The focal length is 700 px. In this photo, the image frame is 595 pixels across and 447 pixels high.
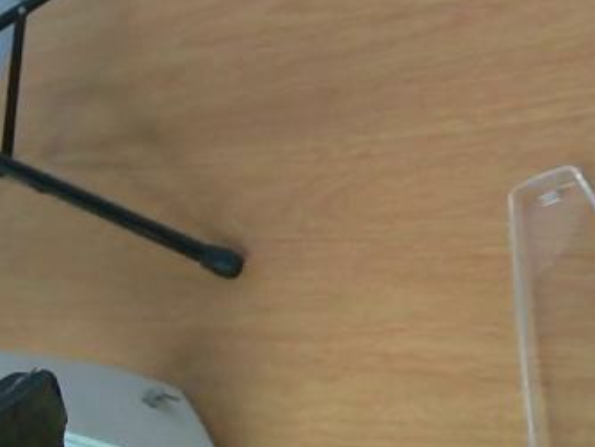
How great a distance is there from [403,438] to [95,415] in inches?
6.06

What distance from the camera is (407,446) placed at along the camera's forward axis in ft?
1.132

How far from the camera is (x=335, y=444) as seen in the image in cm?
37.0

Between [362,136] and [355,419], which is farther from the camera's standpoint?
[362,136]

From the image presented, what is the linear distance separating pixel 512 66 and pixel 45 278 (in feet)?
1.341

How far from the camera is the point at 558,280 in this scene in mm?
330

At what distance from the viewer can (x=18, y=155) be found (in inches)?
28.59

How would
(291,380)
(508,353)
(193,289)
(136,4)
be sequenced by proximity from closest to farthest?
(508,353), (291,380), (193,289), (136,4)

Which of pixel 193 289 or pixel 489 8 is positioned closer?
pixel 489 8

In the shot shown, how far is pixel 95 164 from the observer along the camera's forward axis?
0.630 metres

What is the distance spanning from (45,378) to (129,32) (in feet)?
2.152

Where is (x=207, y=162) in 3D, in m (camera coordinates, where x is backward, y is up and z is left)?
(-0.535, 0.046, 0.066)

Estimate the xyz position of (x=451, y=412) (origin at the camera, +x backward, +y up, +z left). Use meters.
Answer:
(-0.338, -0.090, -0.074)

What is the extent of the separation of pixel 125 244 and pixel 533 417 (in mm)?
344

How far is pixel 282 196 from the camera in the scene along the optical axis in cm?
47.1

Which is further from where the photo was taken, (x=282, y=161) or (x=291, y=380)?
(x=282, y=161)

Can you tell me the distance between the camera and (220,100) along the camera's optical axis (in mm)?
560

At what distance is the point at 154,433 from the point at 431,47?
28.2 cm

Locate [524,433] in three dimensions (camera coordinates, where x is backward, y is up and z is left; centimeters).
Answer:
(-31.2, -9.4, -10.2)

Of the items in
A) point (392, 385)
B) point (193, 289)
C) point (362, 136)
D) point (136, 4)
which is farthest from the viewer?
point (136, 4)

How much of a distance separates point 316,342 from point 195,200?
17.1 cm

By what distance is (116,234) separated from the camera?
567 millimetres

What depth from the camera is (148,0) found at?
0.711 metres
